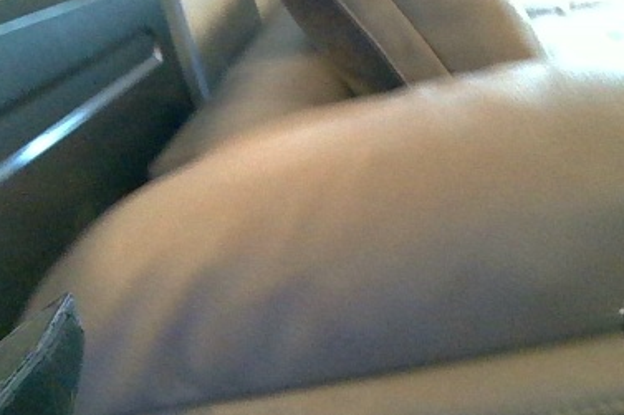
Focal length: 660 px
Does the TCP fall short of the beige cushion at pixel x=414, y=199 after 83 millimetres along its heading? yes
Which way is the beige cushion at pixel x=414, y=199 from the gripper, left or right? I'd say right.
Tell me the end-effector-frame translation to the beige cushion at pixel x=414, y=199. It's 46 millimetres to the right, 82 millimetres down and 152 millimetres forward.
